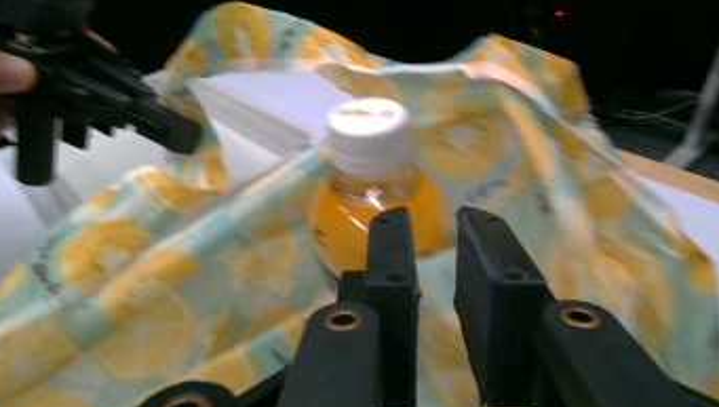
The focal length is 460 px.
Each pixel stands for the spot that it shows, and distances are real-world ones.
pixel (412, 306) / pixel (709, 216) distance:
38.1 cm
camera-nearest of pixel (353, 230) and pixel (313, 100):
pixel (353, 230)
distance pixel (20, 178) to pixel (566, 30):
212.6 cm
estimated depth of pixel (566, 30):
196.7 cm
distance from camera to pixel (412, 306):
7.4 cm
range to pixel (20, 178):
34.7 cm
